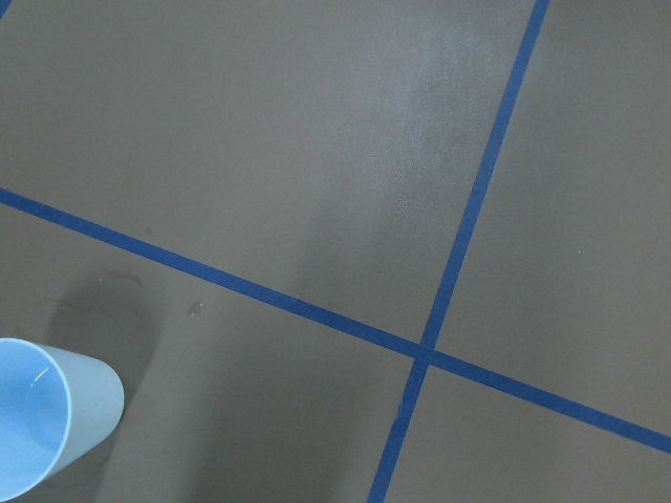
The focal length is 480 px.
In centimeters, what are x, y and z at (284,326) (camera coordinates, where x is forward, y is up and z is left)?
(32.3, -5.1, 3.4)

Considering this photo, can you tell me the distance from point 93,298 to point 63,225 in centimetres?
5.8

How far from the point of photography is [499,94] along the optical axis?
1.163 ft

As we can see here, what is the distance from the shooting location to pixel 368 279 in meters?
0.33

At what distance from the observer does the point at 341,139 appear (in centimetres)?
34.9

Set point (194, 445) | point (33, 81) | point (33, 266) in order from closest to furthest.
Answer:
point (194, 445) → point (33, 266) → point (33, 81)

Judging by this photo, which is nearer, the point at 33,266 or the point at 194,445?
the point at 194,445

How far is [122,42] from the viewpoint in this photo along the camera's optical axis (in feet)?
1.21

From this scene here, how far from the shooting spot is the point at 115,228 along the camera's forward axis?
33.9 centimetres

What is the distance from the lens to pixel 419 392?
0.31 meters

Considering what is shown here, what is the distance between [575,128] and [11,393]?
1.354 ft

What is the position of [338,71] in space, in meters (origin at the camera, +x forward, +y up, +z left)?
(0.360, 0.133, -0.002)

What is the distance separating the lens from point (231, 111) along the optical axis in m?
0.36

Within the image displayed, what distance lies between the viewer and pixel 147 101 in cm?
35.8

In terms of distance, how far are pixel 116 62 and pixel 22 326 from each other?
203 mm

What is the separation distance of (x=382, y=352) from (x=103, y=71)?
11.50 inches

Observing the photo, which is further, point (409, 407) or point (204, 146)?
point (204, 146)

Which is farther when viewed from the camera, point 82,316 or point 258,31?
point 258,31

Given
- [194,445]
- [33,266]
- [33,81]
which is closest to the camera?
[194,445]

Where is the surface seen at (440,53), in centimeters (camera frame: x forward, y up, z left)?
(36.2, 14.7, -7.9)

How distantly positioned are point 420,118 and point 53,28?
0.29 meters

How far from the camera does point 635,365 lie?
314 millimetres

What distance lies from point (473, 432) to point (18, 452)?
27.6 cm
